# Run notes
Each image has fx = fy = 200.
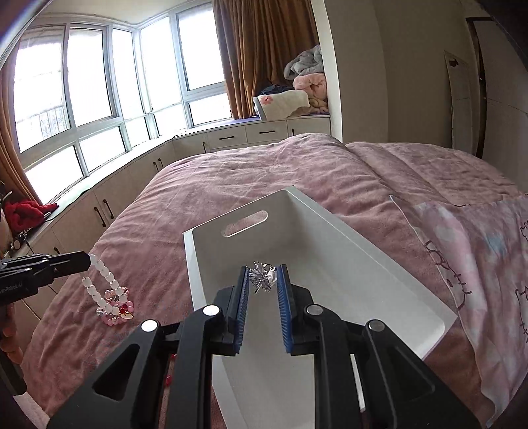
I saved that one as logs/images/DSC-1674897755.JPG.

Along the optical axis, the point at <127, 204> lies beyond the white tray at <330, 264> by 0.850 m.
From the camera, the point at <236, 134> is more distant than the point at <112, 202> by 0.681 m.
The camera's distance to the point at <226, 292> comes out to 0.095 m.
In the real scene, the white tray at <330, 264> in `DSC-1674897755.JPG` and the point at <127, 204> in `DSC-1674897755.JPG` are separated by 1.301 m, point to point.
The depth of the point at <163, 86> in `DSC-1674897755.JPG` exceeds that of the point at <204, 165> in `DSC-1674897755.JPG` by 1.139 m.
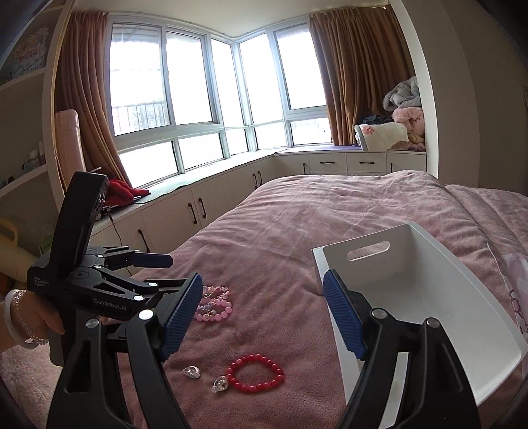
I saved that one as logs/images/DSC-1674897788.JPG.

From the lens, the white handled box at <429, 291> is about 0.214 m away.
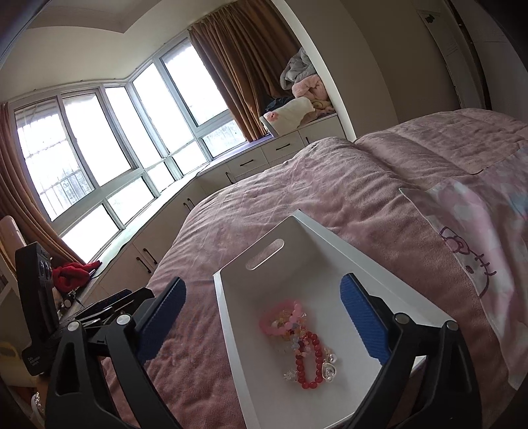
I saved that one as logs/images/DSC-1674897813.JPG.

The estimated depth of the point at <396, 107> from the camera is 1.080 m.
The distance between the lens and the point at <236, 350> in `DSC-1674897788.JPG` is 0.250 m.
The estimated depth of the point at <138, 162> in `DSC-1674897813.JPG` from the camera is 1.939 m.
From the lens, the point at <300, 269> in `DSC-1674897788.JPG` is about 0.387 m away.
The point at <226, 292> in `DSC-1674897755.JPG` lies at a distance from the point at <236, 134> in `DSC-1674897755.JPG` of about 1.741 m.
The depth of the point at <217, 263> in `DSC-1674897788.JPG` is 0.447 m.
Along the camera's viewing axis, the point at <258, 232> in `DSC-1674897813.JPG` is 0.526 m out.
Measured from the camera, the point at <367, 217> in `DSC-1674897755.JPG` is 0.317 m away.
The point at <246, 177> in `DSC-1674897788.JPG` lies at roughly 1.566 m from the camera.
